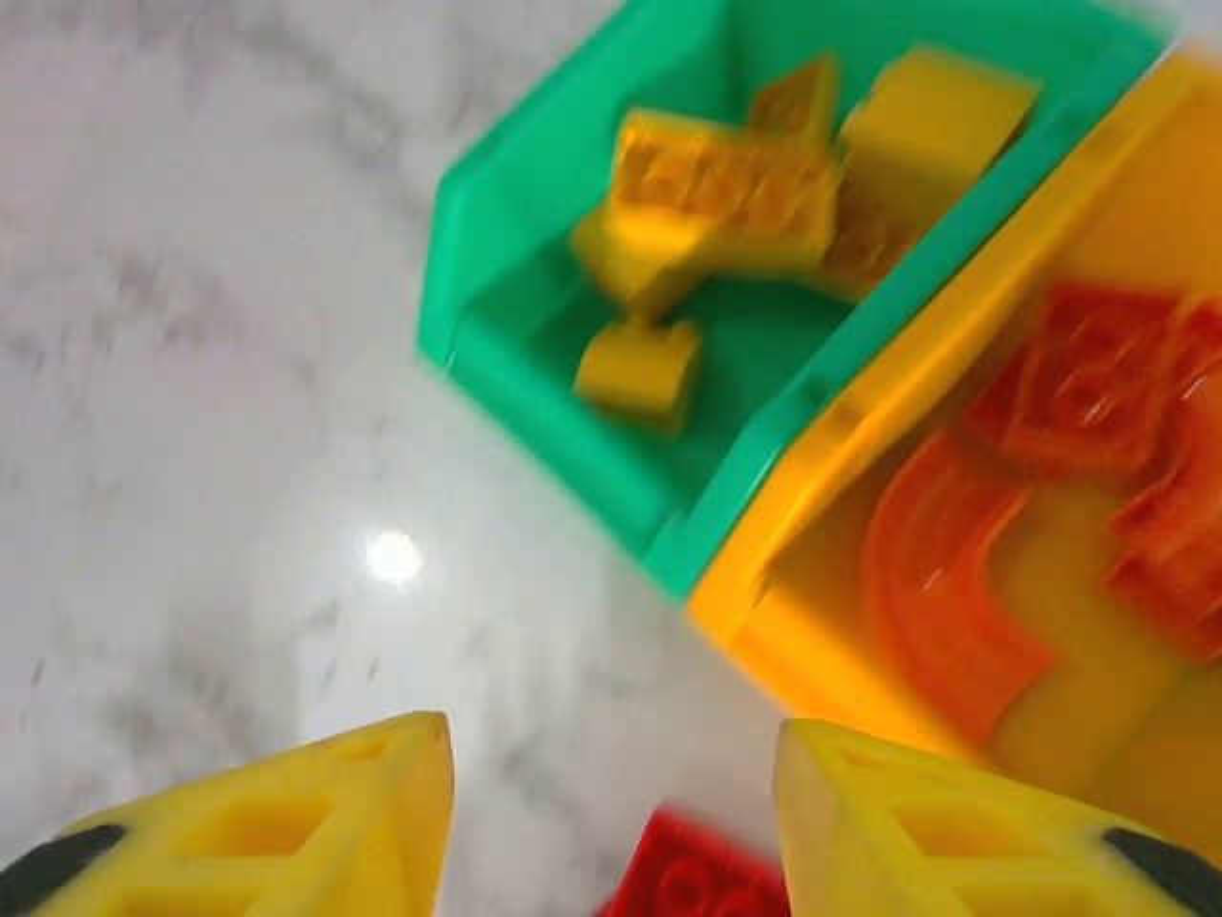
> If your eyes travel up the frame, which of the red lego at 684,870 or the orange lego at 707,195 is the final one they meet?
the orange lego
> Cropping away the lower part of the picture bit by bit, which of the orange lego at 707,195 or the red lego at 684,870 is the last to remain?
the orange lego
